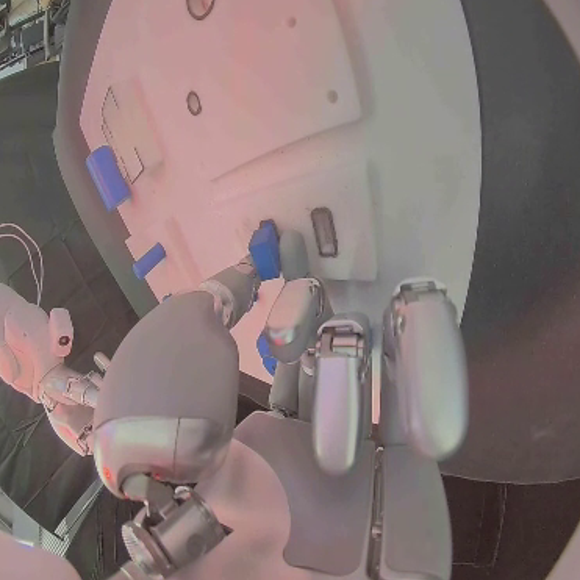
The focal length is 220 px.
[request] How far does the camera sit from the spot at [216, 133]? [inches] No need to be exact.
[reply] 4 in
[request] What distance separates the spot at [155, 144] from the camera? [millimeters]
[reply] 135 mm
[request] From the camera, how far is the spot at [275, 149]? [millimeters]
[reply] 99 mm
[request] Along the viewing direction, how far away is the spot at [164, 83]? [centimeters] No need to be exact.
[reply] 10 cm
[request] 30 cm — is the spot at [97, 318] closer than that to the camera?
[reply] no
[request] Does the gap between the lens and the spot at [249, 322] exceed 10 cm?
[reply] yes
